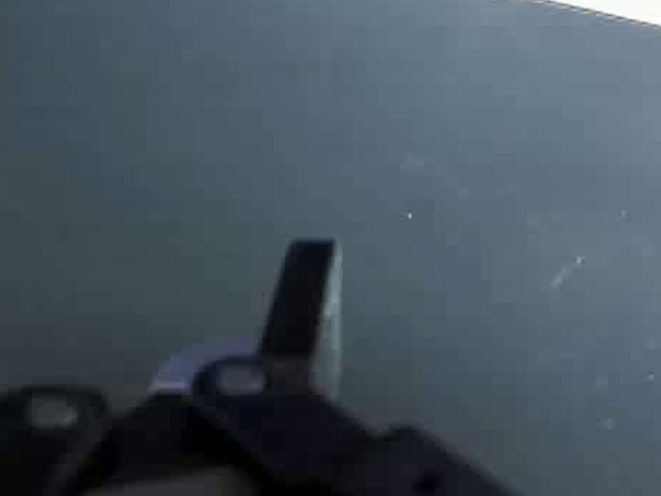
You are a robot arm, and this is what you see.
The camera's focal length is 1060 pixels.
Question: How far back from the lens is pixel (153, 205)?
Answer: About 57.6 centimeters

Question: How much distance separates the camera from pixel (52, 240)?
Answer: About 57.7 centimeters

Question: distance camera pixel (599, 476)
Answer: About 61.0 centimeters

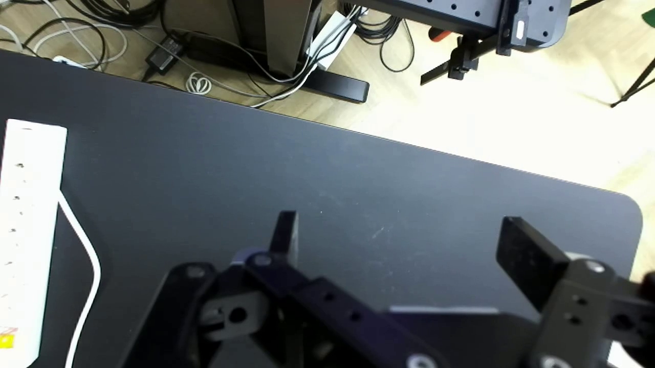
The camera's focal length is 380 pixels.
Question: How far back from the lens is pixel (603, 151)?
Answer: About 152.8 centimeters

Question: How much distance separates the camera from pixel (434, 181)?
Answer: About 59.5 centimeters

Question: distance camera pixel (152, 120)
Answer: About 53.0 centimeters

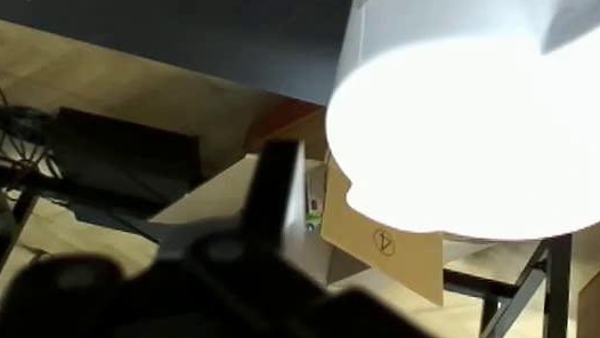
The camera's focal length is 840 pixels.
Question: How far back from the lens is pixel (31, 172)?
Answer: About 233.8 centimeters

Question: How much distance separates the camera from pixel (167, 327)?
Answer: About 11.6 centimeters

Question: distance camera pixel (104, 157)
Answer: About 219.7 centimeters

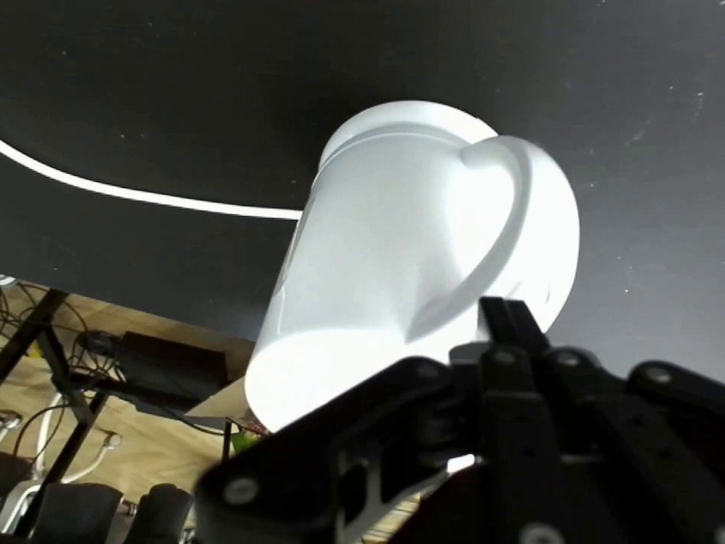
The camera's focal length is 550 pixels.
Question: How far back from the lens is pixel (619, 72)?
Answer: About 29.5 centimeters

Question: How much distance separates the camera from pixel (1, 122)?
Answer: About 41.2 centimeters

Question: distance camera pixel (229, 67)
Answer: About 34.4 centimeters

